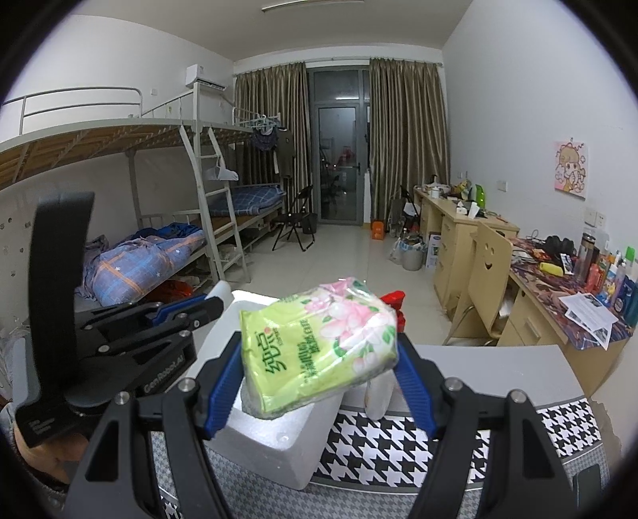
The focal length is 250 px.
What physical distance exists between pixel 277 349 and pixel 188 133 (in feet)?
7.196

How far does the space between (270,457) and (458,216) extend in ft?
5.987

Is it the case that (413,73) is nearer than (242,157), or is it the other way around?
(413,73)

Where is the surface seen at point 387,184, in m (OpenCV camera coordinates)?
(1.005, -1.289, 3.349)

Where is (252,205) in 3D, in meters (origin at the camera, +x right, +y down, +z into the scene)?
(-0.872, -0.854, 3.009)

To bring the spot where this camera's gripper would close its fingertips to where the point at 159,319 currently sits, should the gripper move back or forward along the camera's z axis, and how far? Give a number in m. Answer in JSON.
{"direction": "forward", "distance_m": 0.020}

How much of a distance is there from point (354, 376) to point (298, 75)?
414.1 centimetres

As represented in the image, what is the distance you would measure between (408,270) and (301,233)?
66.77 inches

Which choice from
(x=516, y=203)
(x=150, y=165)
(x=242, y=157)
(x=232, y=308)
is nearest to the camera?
(x=232, y=308)

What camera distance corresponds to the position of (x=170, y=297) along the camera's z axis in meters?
1.630

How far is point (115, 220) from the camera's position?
1713mm

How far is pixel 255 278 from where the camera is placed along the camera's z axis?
235.6 cm

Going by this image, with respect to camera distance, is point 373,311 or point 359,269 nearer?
point 373,311

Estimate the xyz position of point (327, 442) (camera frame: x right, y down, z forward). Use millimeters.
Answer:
(12, 235, 278)

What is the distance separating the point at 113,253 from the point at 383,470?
5.112 feet

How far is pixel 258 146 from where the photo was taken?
2560 mm

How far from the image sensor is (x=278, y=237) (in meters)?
3.090

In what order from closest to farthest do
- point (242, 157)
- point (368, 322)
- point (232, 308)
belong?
point (368, 322) → point (232, 308) → point (242, 157)

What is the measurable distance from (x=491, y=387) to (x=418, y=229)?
2.766 metres

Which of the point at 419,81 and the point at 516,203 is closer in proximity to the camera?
the point at 516,203

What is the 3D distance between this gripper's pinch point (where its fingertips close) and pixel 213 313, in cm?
10.0

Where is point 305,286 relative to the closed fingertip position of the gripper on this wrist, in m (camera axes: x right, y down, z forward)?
(-0.127, 0.092, 2.085)

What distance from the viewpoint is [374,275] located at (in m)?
2.363

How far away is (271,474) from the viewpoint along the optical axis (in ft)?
0.621

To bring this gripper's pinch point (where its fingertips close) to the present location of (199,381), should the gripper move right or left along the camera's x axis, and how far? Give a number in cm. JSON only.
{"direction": "left", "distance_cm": 4.5}

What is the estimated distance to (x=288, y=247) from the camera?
3.099m

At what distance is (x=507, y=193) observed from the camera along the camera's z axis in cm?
150.6
